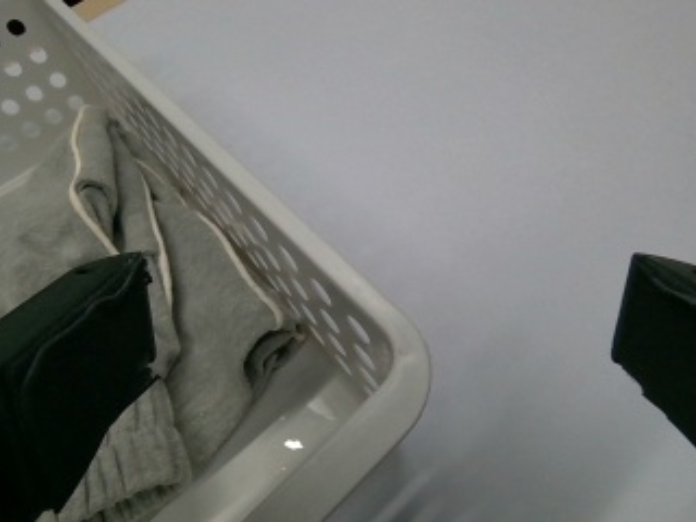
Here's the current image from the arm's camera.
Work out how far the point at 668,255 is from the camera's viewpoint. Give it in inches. roughly 7.4 inches
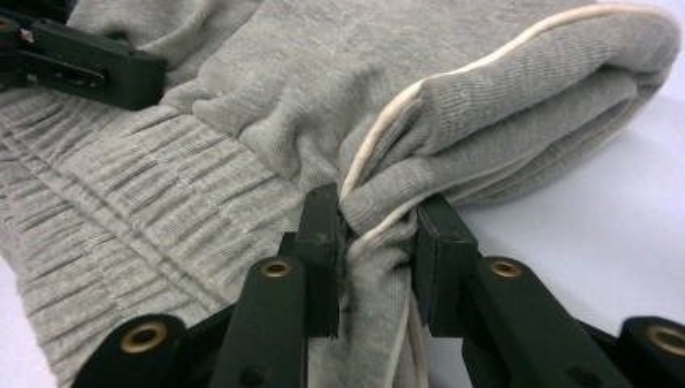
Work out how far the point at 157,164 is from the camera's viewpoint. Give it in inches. roughly 4.1 inches
